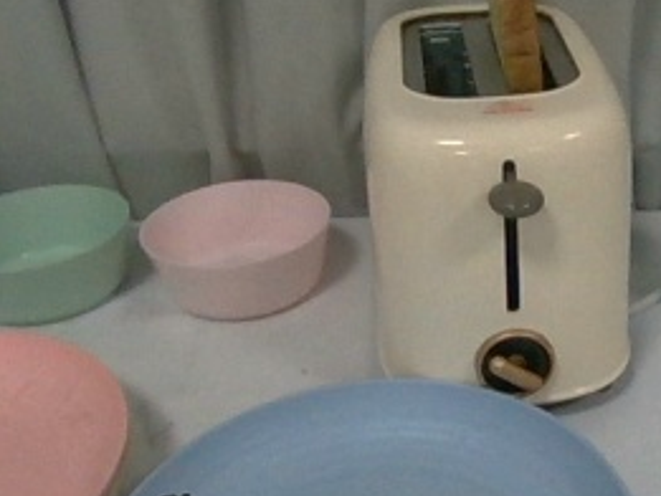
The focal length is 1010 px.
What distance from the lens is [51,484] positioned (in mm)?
505

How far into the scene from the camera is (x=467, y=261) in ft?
1.545

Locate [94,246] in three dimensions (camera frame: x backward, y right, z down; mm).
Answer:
(-635, -139, 0)

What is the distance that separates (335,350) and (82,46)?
0.876 ft

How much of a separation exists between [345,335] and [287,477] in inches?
5.27

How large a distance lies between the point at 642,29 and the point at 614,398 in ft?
0.802

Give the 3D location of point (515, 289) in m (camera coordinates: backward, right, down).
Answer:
(-0.472, 0.088, 0.020)

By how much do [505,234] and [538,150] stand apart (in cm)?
4.1

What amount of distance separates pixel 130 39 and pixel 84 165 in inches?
4.04

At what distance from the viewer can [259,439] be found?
1.617 feet

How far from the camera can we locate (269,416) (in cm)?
49.9

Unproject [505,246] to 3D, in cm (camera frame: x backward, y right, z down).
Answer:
(-46.4, 8.1, -0.1)

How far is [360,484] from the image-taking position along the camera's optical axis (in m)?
0.478

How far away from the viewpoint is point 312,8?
0.632 m

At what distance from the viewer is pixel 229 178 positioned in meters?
0.708

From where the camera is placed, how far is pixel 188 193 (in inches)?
28.84

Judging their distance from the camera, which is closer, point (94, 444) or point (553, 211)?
point (553, 211)

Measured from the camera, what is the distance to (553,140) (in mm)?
450

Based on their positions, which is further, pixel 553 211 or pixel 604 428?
pixel 604 428

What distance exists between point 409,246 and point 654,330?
0.601 feet
